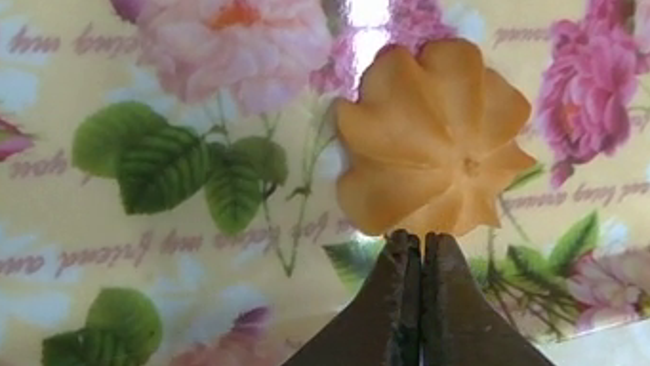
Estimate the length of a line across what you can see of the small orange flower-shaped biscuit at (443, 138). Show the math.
Actual size: about 3.4 cm
Opposite edges: (342, 138), (515, 138)
Size in the image = 515 - 342 = 173 px
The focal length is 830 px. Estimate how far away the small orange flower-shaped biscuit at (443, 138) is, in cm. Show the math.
Depth = focal length * actual size / size in the image = 830 * 3.4 / 173 = 16.3 cm
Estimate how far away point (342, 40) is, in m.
0.156
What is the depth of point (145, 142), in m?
0.142
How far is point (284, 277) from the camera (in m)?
0.160
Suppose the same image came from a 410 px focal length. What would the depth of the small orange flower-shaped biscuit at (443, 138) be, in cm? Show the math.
Depth = focal length * actual size / size in the image = 410 * 3.4 / 173 = 8.1 cm
